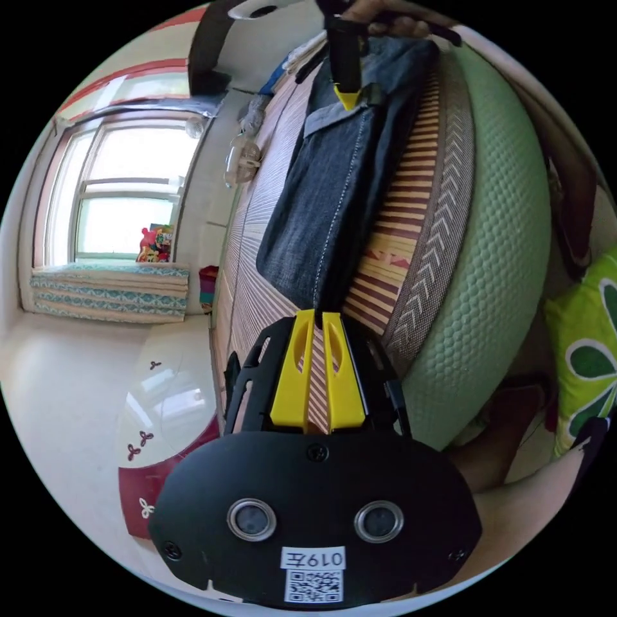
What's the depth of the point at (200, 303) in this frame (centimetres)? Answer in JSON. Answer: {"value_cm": 211.1}
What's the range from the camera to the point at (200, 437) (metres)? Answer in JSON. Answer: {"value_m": 0.812}
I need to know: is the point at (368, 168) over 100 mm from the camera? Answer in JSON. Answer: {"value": true}
